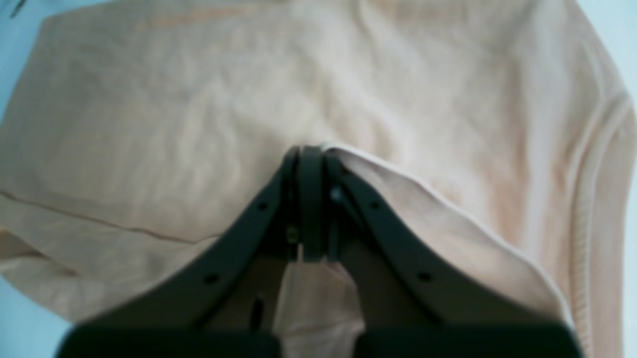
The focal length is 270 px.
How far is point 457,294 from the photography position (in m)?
0.054

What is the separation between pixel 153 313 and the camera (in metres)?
0.050

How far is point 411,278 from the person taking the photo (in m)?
0.058

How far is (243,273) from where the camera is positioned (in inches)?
2.45

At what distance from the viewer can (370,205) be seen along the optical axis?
8.4 cm

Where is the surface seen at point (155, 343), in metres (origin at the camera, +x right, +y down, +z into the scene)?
(-0.023, 0.023, 0.038)

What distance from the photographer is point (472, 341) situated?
3.8cm

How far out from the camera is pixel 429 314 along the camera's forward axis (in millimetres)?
51

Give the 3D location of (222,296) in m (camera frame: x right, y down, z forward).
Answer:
(-0.019, 0.023, 0.055)

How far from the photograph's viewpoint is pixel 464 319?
0.157 feet

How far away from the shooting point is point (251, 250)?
0.220 feet

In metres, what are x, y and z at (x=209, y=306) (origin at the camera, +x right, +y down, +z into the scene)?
(-0.021, 0.024, 0.051)
